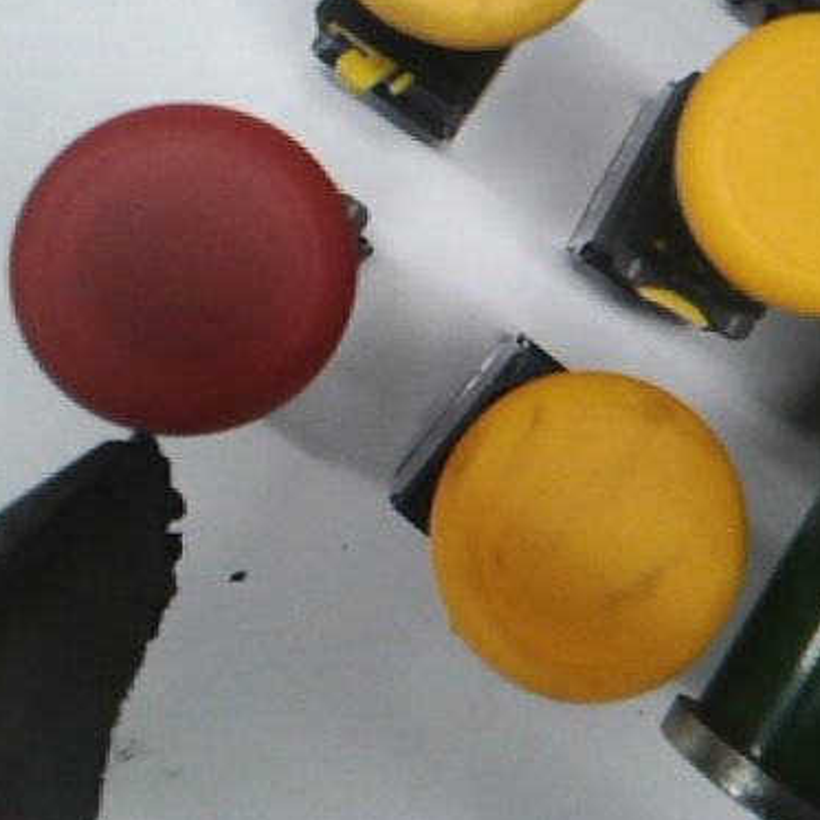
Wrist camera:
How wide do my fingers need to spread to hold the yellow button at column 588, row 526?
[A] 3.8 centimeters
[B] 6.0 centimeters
[A] 3.8 centimeters
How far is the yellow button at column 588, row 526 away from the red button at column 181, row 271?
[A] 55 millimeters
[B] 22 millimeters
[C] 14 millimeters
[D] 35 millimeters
[A] 55 millimeters
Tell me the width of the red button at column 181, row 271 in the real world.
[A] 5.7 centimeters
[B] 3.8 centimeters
[B] 3.8 centimeters
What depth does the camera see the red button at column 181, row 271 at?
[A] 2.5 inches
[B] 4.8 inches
[B] 4.8 inches
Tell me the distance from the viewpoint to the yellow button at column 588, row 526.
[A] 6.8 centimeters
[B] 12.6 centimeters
[B] 12.6 centimeters
